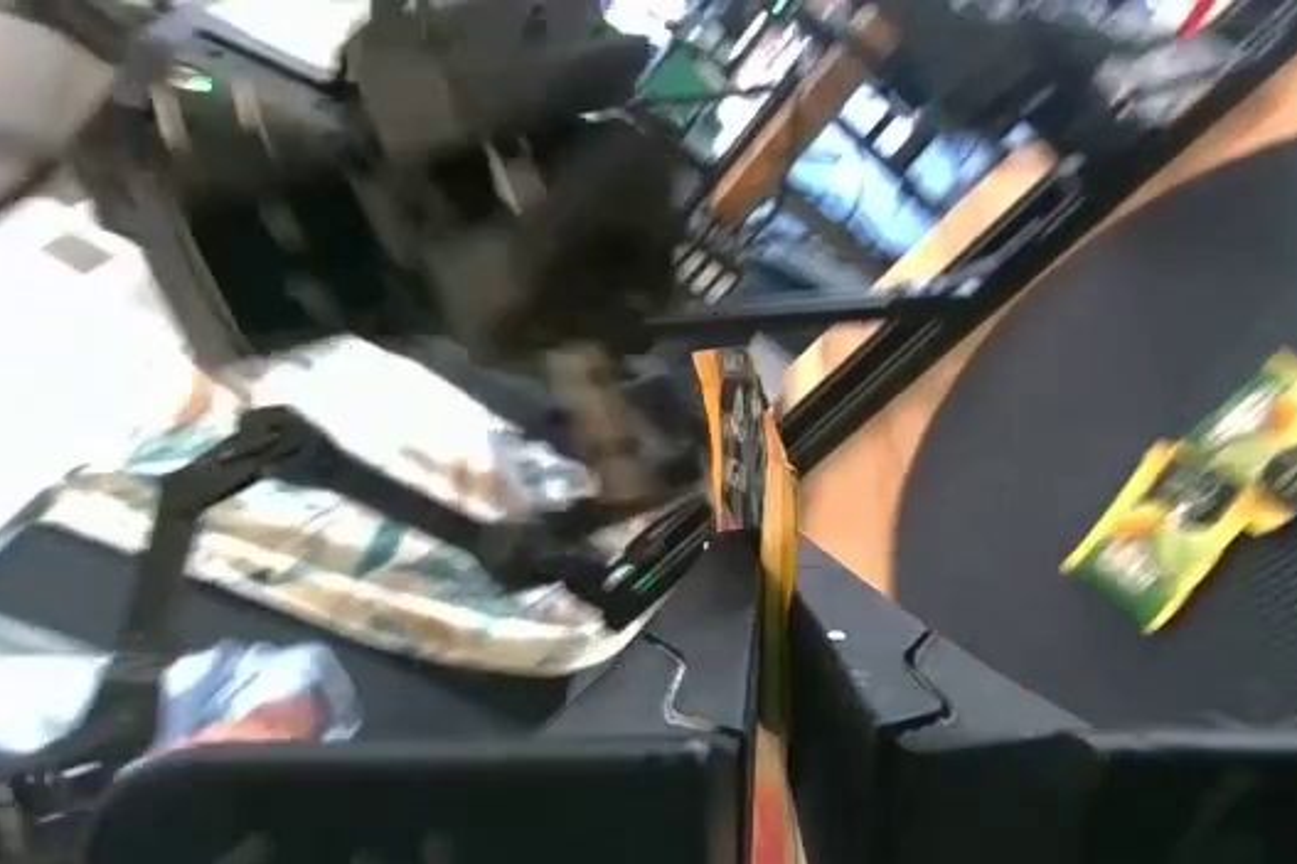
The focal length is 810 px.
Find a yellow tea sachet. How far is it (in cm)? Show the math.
Pixel: (1143, 557)
Edges: (1113, 599), (1210, 471)
Span in the image = sqrt((1210 - 1113)^2 + (599 - 471)^2) = 161 px
Physical span ≈ 7.4 cm
Depth = focal length * physical span / span in the image = 810 * 7.4 / 161 = 37.2 cm
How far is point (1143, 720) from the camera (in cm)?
34.0
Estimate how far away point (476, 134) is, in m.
0.178
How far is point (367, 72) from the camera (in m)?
0.180
